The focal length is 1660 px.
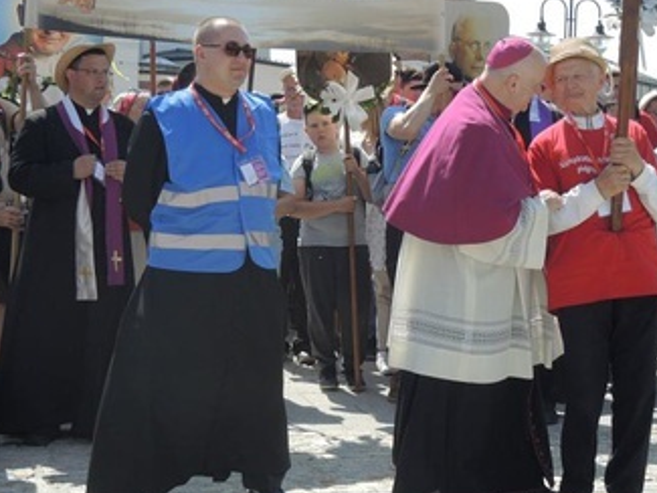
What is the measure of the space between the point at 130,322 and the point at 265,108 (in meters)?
1.13

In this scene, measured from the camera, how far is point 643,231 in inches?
283

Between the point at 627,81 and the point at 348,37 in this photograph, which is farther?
the point at 348,37

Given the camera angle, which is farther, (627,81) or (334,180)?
(334,180)

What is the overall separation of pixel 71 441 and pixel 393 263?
102 inches

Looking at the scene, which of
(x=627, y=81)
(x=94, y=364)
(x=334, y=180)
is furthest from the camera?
(x=334, y=180)

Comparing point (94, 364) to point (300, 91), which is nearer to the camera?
point (94, 364)

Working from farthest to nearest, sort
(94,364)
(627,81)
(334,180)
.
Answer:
1. (334,180)
2. (94,364)
3. (627,81)

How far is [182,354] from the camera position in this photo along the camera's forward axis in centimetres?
702

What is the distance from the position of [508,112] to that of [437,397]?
4.20 feet

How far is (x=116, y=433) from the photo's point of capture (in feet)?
22.8

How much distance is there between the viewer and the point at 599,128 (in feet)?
24.1

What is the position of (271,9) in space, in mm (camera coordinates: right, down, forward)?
(-341, -1427, 9945)

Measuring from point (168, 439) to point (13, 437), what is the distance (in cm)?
232

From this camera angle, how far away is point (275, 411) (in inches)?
283

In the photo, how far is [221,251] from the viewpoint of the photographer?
7060 mm

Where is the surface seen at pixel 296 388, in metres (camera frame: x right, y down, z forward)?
(-0.22, 0.97, 11.44)

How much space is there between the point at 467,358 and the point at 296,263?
603 cm

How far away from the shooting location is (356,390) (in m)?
11.3

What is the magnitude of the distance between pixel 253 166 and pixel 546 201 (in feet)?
4.16

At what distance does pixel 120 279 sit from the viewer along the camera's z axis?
9.09m

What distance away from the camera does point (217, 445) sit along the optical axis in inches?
281

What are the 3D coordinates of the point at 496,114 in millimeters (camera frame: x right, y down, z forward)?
(725, -572, 7133)
